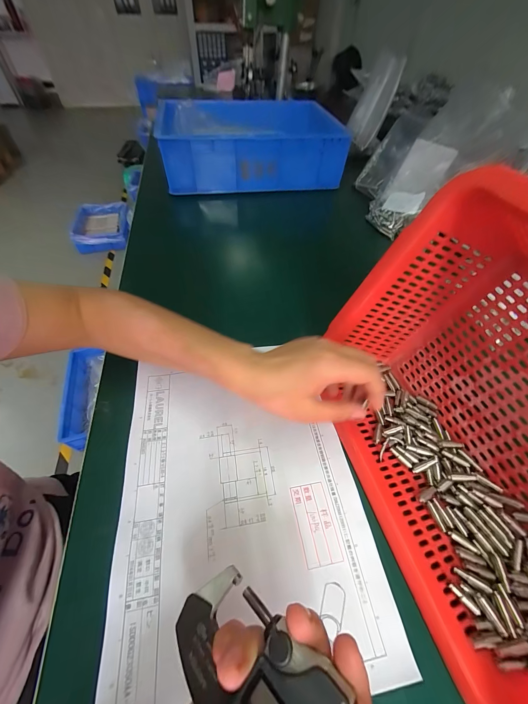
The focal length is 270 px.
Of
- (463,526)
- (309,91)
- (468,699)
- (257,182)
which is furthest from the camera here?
(309,91)

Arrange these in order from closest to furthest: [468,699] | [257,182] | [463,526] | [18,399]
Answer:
1. [468,699]
2. [463,526]
3. [257,182]
4. [18,399]

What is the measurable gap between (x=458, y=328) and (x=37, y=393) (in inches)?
59.62

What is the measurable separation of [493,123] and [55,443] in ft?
5.509

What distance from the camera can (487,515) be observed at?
0.744 feet

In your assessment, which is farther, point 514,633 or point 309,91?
point 309,91

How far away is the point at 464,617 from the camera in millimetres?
194

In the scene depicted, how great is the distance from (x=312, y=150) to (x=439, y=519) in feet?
2.121

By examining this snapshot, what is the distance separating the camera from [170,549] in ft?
0.726

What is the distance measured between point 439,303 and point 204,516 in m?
0.300

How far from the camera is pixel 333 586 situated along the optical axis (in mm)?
211

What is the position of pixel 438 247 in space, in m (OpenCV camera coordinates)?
(0.144, -0.086, 0.226)

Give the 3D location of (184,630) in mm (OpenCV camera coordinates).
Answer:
(-46, 163, 159)

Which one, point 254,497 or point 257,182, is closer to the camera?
point 254,497

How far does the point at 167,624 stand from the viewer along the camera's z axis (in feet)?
0.640

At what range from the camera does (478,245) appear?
0.746 feet

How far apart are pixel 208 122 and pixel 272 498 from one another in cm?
82.4

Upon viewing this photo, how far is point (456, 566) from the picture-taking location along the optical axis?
0.213 meters

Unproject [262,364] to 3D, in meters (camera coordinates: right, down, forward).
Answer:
(-0.001, 0.011, 0.231)

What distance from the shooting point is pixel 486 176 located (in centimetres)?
17.5

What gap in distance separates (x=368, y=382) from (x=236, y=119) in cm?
77.2

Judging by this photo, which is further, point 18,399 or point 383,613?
point 18,399

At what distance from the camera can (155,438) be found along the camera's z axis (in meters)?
0.276
